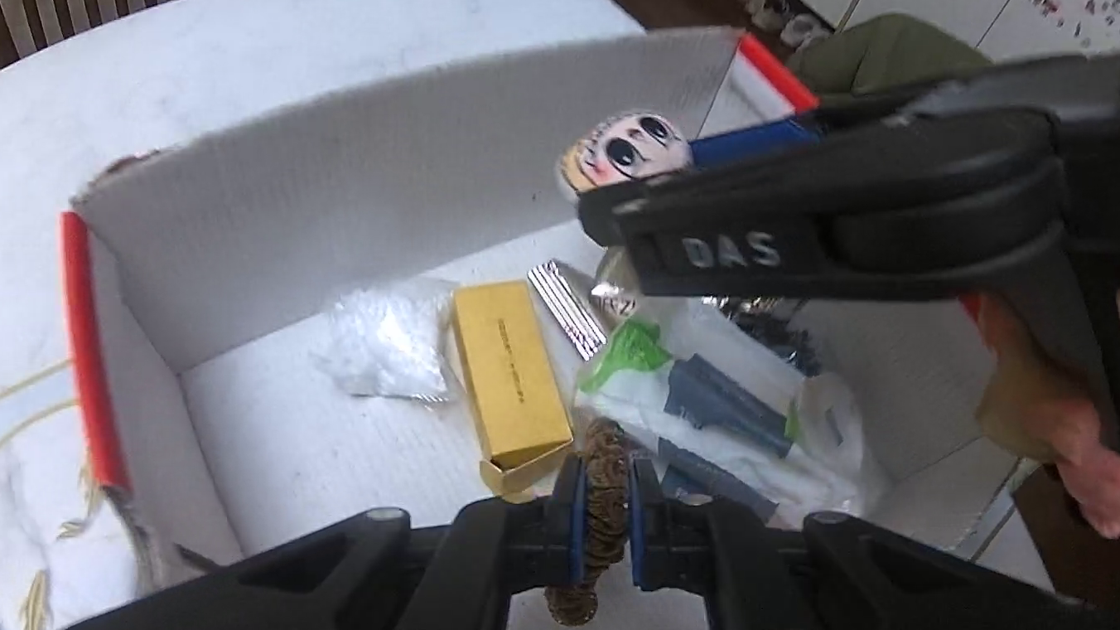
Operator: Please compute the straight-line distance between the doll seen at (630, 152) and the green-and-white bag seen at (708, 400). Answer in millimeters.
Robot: 84 millimeters
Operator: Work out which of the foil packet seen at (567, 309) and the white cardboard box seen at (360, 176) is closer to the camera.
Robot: the white cardboard box
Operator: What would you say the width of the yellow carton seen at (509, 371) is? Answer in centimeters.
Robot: 3.2 centimeters
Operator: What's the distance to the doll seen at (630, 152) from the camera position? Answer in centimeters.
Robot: 19.5 centimeters
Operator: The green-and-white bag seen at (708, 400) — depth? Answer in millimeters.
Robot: 198 millimeters
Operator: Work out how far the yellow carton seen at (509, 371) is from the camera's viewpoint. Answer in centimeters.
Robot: 22.4 centimeters
